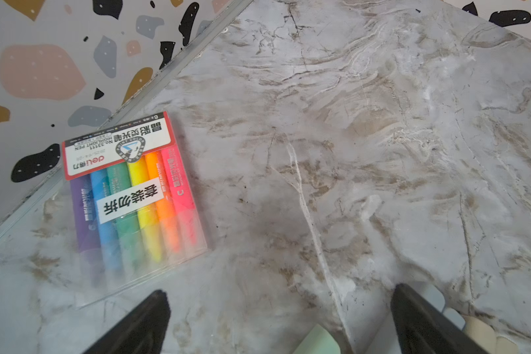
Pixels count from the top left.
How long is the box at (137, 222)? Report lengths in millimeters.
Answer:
~134mm.
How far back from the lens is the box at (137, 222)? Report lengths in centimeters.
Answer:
~18.1cm.
